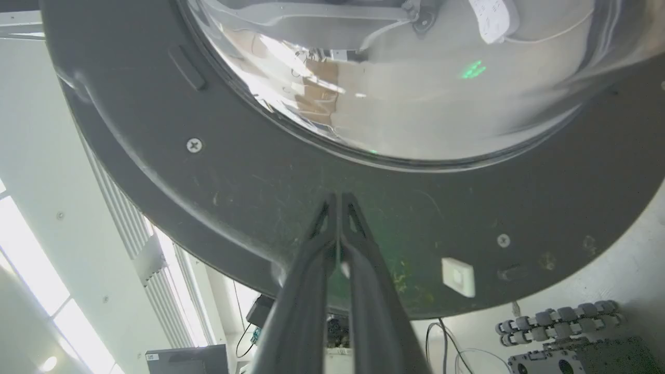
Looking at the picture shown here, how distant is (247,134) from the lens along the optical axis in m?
0.16

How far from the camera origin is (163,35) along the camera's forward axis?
0.15 m

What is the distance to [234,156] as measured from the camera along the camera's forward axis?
158mm
